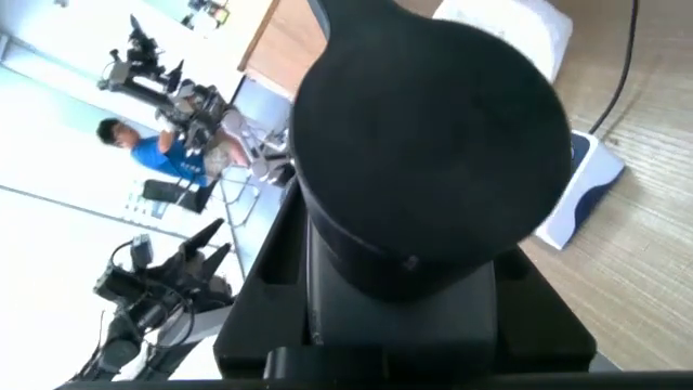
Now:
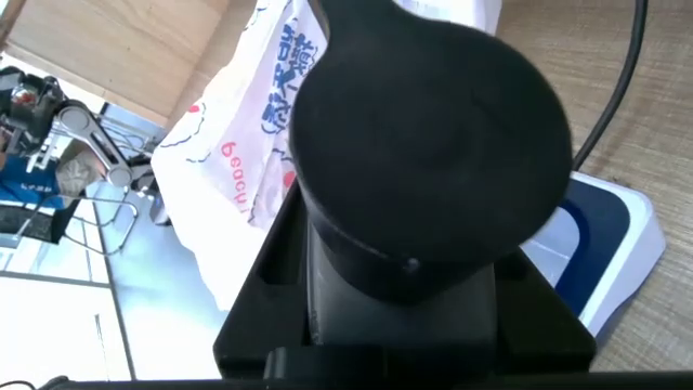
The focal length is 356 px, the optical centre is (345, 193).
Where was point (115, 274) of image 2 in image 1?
[239, 242]
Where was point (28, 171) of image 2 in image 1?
[188, 155]
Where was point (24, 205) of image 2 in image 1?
[178, 182]
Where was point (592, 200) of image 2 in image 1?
[580, 141]
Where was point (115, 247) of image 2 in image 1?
[240, 221]
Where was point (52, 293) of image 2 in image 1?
hidden
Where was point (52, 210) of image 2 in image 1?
[197, 187]
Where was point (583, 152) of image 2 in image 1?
[598, 127]
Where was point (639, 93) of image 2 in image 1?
[632, 98]
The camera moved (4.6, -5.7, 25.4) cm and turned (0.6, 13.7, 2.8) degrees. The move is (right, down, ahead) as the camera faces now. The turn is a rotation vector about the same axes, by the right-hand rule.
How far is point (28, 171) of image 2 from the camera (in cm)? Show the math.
Match in image 1: (188, 155)
Lens distortion: small
With the camera's turn undone = (188, 155) rotated by (-0.6, -13.7, -2.8) degrees = (70, 164)
Parallax in x = 70 - 28 = 42 px
Pixels from centre = 70 - 345 = -275 px
Depth = (focal length × move right - pixels from centre × move ahead) / parallax = (356 × 4.6 - (-275) × 25.4) / 42 = (1637.6 - (-6985)) / 42 = 8622.6 / 42 = 205.3 cm
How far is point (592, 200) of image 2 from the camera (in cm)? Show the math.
Match in image 1: (580, 141)
Lens distortion: small
With the camera's turn undone = (580, 141) rotated by (-0.6, -13.7, -2.8) degrees = (470, 142)
Parallax in x = 470 - 592 = -122 px
Pixels from centre = 470 - 345 = 125 px
Depth = (focal length × move right - pixels from centre × move ahead) / parallax = (356 × 4.6 - 125 × 25.4) / (-122) = (1637.6 - 3175) / (-122) = -1537.4 / (-122) = 12.6 cm
